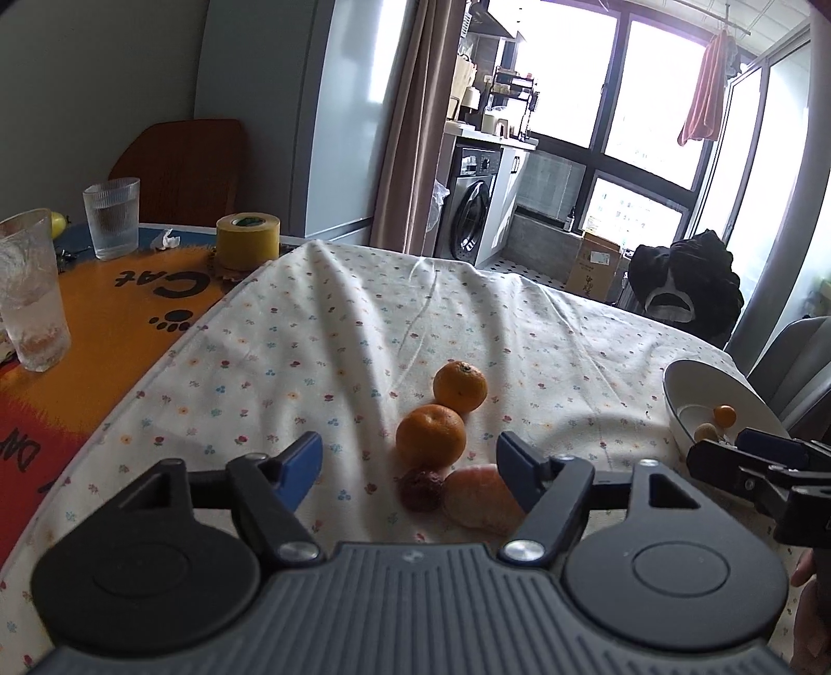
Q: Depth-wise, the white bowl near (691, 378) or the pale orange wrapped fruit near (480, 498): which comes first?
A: the pale orange wrapped fruit
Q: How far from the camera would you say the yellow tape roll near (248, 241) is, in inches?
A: around 16 in
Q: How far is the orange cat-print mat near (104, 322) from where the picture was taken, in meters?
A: around 0.29 m
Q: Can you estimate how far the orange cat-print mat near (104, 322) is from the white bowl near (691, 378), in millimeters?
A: around 609 mm
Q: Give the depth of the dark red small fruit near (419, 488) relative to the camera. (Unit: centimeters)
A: around 20 cm
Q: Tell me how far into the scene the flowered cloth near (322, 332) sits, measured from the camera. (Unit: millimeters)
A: around 336 mm
